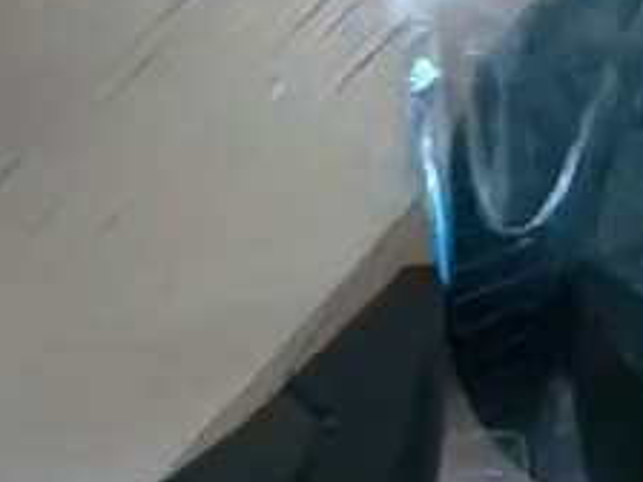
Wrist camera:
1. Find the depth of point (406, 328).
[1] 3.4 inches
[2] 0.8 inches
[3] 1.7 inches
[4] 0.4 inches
[1] 3.4 inches
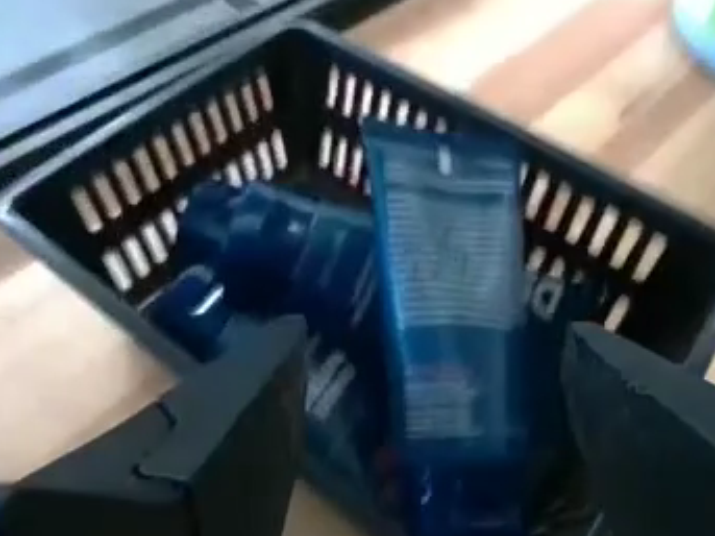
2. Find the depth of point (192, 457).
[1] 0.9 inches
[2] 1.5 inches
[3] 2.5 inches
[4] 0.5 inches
[3] 2.5 inches
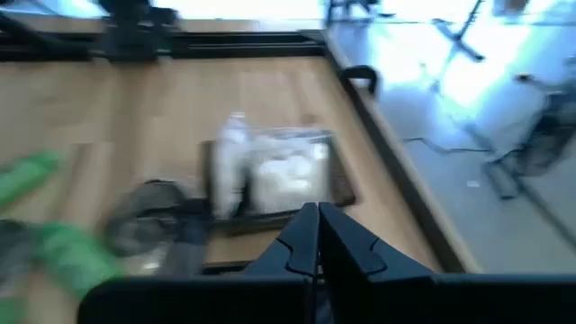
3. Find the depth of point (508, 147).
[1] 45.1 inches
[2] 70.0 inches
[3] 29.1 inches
[2] 70.0 inches
